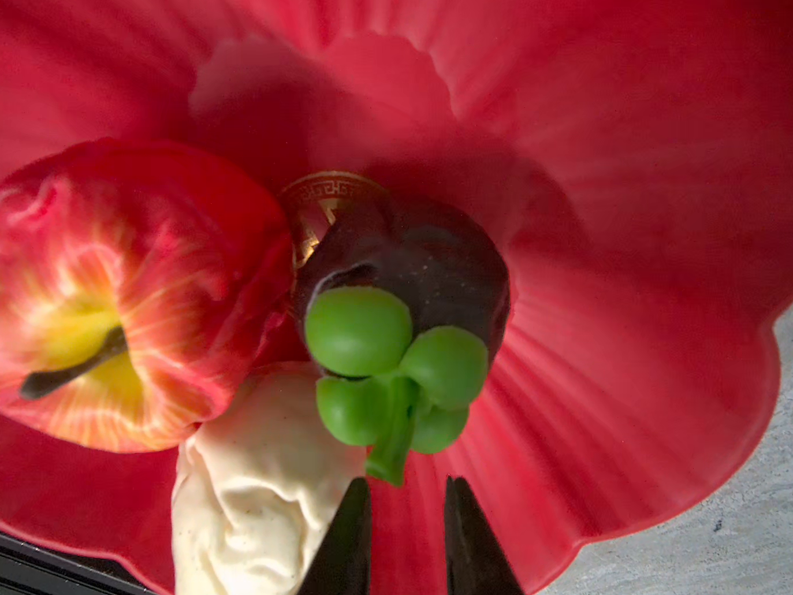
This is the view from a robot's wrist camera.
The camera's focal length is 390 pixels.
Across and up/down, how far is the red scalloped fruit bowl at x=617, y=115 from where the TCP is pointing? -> Shift it 5.6 centimetres right and 7.7 centimetres up.
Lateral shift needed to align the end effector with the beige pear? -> Around 4.1 centimetres left.
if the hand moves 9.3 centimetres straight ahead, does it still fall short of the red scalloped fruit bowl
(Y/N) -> N.
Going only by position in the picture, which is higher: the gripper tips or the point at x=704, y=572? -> In the picture, the gripper tips appear higher than the point at x=704, y=572.
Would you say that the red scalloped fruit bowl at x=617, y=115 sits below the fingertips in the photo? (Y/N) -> N.
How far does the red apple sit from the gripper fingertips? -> My estimate: 7.6 centimetres.
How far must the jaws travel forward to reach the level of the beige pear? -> I'd say 0.7 centimetres.
